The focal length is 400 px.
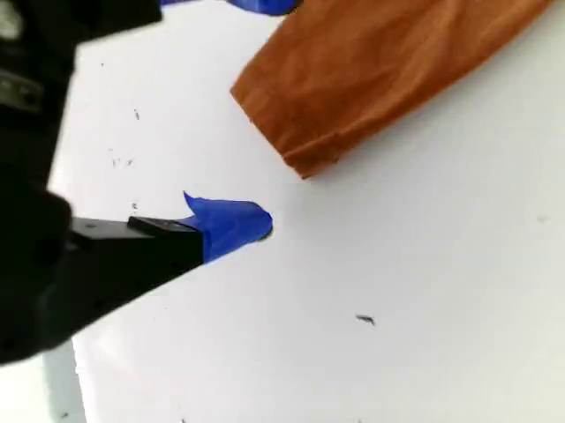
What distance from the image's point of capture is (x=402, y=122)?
16.7cm

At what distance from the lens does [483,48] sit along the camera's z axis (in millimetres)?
145

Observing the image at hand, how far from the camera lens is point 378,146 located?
0.17 meters

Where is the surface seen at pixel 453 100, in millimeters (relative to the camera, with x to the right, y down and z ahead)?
(65, -43, 156)

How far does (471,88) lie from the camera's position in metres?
0.15

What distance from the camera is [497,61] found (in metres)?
0.15

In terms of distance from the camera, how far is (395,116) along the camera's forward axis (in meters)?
0.16

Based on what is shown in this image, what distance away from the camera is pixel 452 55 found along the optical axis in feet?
0.49

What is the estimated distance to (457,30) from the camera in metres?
0.15

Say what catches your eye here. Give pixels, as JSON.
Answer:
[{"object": "cuff", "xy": [300, 145]}]
